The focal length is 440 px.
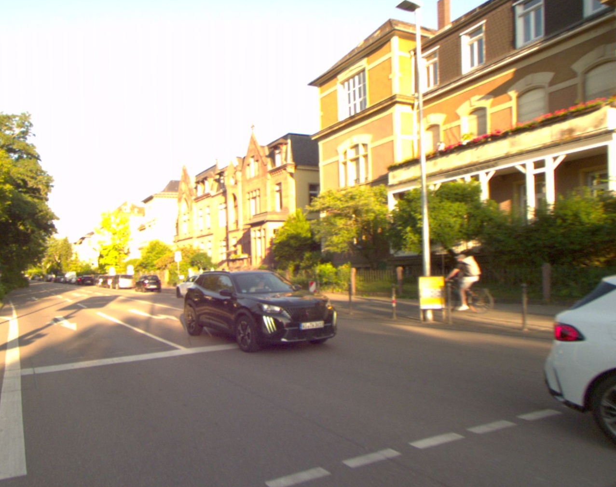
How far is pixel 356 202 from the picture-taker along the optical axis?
23.8m

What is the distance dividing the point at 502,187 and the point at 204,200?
3567 centimetres

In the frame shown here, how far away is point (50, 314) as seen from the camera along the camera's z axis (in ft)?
55.0

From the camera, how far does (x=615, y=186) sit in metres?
18.5

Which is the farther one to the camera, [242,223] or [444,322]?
[242,223]

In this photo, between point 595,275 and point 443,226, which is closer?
point 595,275

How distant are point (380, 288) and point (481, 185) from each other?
19.7 feet

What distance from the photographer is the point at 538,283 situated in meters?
17.4

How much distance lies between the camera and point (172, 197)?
68.1 meters

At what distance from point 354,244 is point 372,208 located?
6.43 m

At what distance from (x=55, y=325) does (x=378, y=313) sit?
11.2 metres

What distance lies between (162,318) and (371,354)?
8773 millimetres

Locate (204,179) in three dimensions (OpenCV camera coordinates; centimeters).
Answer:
(-1311, -777, 5293)

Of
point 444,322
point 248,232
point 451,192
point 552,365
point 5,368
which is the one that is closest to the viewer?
point 552,365

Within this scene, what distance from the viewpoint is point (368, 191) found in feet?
83.3

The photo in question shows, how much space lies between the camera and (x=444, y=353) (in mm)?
8735

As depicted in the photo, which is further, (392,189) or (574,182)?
(392,189)

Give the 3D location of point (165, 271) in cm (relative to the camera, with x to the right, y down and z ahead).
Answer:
(-1597, 297, 4618)

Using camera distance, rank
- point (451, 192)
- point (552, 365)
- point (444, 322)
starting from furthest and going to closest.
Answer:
1. point (451, 192)
2. point (444, 322)
3. point (552, 365)

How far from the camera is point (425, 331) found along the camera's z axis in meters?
12.2

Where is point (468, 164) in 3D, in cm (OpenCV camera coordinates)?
(681, -351, 2282)

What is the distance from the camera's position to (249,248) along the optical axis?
141ft

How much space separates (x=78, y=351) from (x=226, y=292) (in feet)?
12.0
